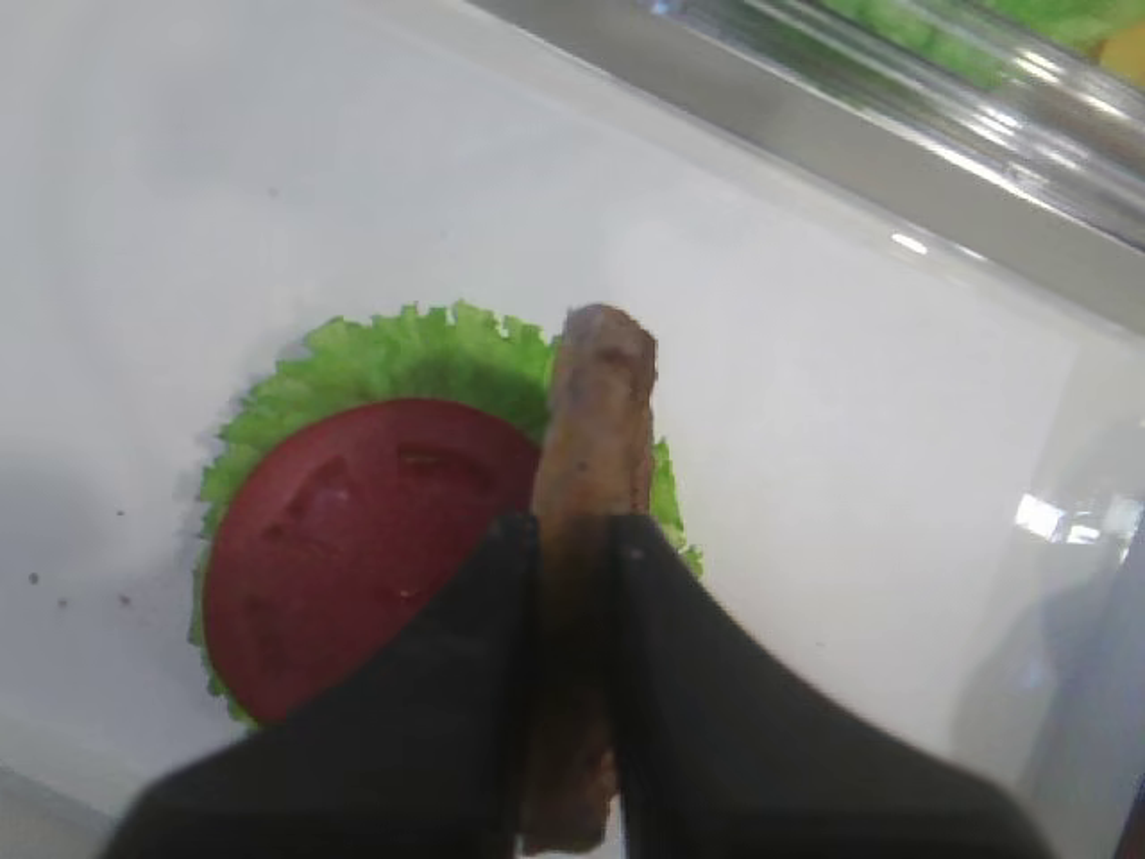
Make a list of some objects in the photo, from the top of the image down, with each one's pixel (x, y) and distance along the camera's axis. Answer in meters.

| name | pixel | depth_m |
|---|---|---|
| clear food container | [893, 301] | 0.241 |
| green lettuce leaf | [464, 353] | 0.207 |
| red tomato slice | [355, 521] | 0.192 |

